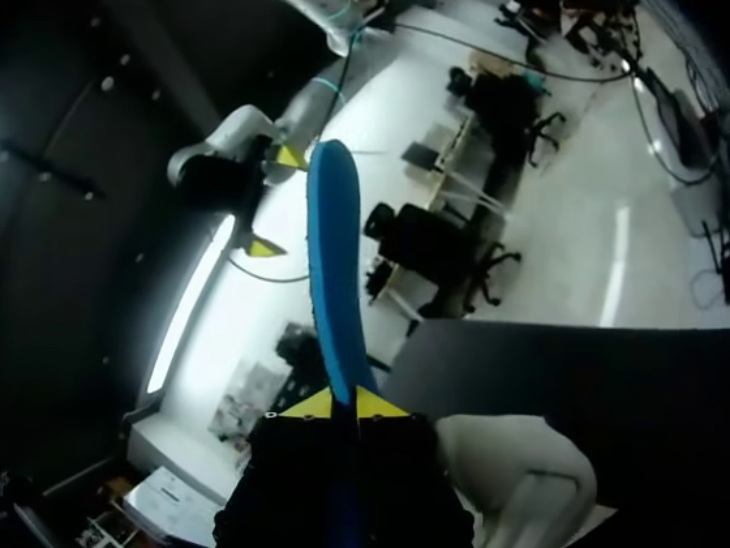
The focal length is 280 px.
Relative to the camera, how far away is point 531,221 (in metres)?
1.865

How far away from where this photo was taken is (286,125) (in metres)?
0.486

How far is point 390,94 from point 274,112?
5.493 feet

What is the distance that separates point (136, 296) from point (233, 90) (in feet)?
9.062

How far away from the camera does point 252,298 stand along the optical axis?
2.969 meters

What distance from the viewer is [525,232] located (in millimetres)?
1877

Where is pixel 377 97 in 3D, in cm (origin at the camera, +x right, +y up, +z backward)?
(21.5, 255.1, -338.6)

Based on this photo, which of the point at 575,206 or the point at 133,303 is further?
the point at 133,303

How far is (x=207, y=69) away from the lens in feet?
6.294

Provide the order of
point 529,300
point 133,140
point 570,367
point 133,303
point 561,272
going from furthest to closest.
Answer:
1. point 133,303
2. point 133,140
3. point 529,300
4. point 561,272
5. point 570,367

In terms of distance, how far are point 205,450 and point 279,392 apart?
5.561ft

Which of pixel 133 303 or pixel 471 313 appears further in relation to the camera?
pixel 133 303

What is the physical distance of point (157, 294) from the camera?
106.78 inches

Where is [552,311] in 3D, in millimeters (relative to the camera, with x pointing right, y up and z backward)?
(981, -182, -1191)

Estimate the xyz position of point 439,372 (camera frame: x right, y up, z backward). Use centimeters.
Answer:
(12.4, -15.9, -41.8)

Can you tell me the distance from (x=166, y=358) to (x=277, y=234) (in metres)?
2.001

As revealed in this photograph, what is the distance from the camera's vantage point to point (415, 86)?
339.7 centimetres

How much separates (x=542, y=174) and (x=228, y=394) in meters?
4.053

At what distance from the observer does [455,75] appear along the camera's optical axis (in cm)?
257.5

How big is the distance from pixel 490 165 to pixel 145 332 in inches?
195.40

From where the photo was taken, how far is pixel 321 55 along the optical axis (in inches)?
122.21

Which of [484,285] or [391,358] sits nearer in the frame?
[484,285]

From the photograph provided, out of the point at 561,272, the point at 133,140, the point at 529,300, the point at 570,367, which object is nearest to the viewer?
the point at 570,367
